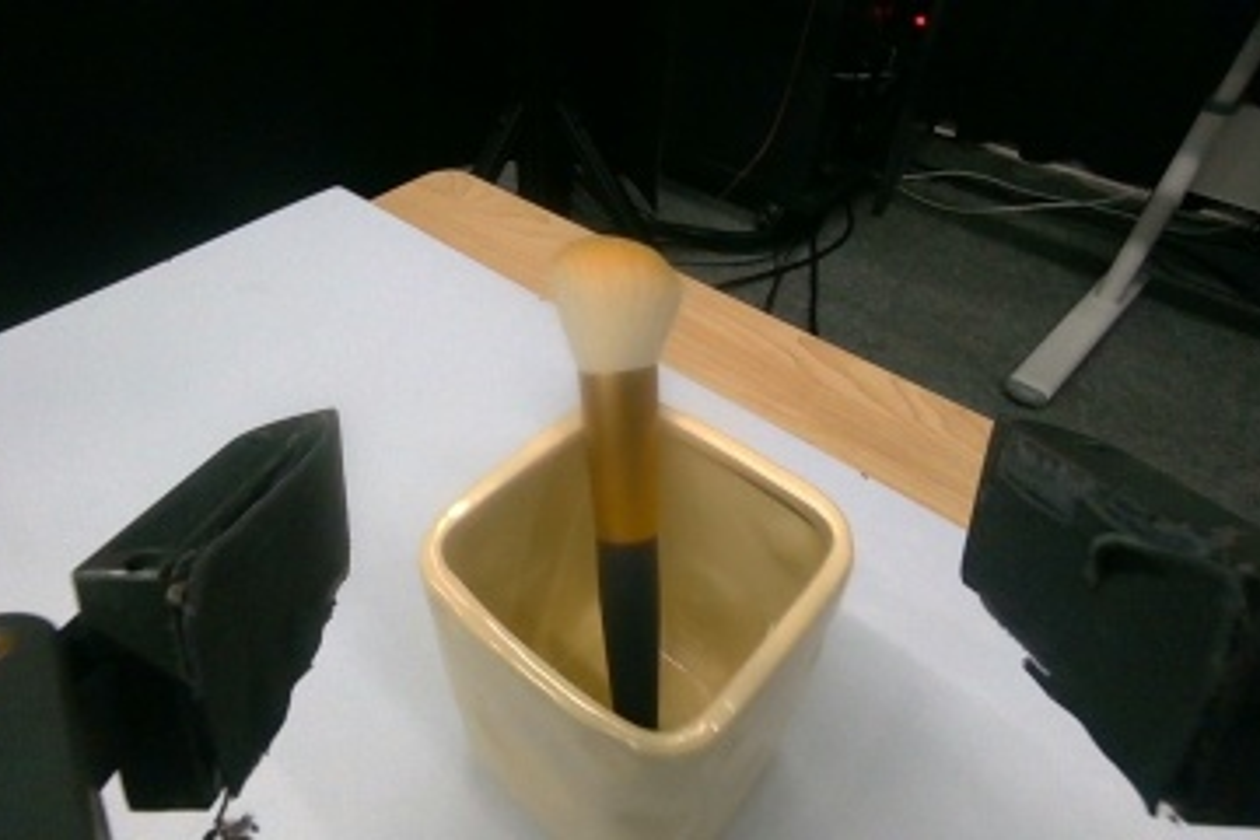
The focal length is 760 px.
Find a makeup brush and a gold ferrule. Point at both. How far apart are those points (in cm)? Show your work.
Makeup brush: at (614, 285), depth ≈ 18.0 cm
Gold ferrule: at (621, 393), depth ≈ 19.0 cm
Offset in the image plane ≈ 2.5 cm
Depth offset = 19.0 - 18.0 = 1.0 cm
Straight-line distance = sqrt(offset in the image plane^2 + depth offset^2) = sqrt(2.5^2 + 1.0^2) = 2.7 cm
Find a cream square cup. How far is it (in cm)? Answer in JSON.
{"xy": [610, 778], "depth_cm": 15.4}
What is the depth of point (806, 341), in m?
0.436
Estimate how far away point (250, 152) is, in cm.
110.4
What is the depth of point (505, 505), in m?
0.196
